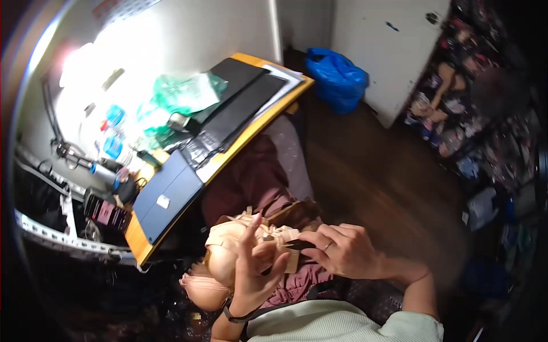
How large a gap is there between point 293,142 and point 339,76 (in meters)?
0.716

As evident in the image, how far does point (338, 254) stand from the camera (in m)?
0.201

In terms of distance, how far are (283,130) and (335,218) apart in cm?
83.1

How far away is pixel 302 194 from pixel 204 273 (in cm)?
55.9

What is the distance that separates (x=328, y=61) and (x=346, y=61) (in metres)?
0.187

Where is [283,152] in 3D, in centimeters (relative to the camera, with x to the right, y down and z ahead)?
(1.0, -8.4, 74.2)

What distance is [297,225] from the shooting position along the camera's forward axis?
0.466 m

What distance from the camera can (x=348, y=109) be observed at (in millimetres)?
1219

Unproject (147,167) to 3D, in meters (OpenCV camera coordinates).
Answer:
(-0.425, -0.018, 0.442)

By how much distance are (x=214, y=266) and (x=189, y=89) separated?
0.507m

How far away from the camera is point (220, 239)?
0.361 metres

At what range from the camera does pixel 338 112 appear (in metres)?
1.221

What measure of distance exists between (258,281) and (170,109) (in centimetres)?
49.5

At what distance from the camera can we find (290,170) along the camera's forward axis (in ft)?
2.469

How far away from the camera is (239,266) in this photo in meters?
0.205

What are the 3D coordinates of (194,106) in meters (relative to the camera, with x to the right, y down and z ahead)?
(-0.276, -0.213, 0.486)

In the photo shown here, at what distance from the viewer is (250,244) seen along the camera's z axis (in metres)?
0.212

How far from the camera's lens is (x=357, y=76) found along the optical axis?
110.9 centimetres
